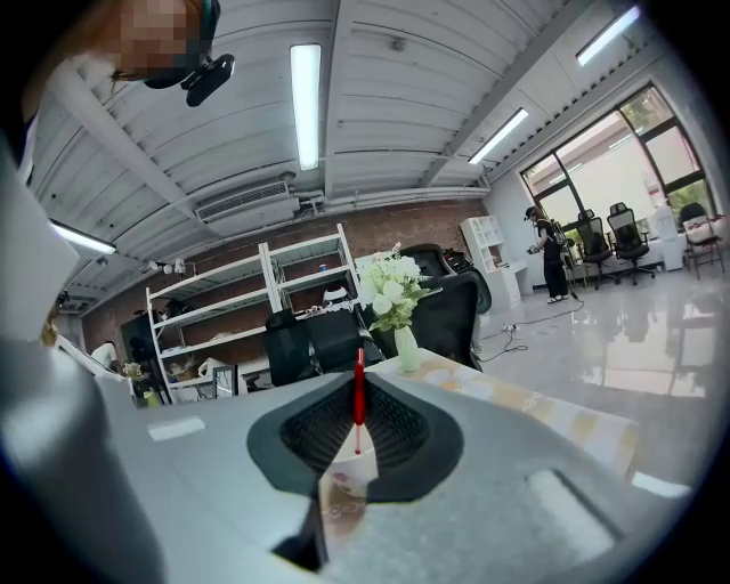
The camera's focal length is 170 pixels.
Which one is more distant from the lens: the spot at pixel column 236, row 321 or the spot at pixel column 508, row 350? Tell me briefly.
Probably the spot at pixel column 236, row 321.
please estimate depth for the spot at pixel column 244, row 308
Measure in feet. Tell me briefly.
Roughly 7.5 ft from the viewpoint.
How far away does the spot at pixel column 422, row 173 sit from the point where this was shot (feet)? Tell me briefly.
I'd estimate 9.1 ft.
Is the spot at pixel column 459, row 276 at less than 3 ft from the camera? Write 1 for yes and 0 for no.
1
How far does the camera sit from the spot at pixel column 209, row 285 (feet)? Tell me briefly.
Its depth is about 6.9 ft.
Can you tell how far the spot at pixel column 428, row 245 is from the camera (feet)? Tell me briefly.
2.2 ft, roughly.
Length of the straight line joining the spot at pixel column 508, row 350 and the spot at pixel column 236, row 321 (feet)? Tell me briefly.
approx 11.6 ft
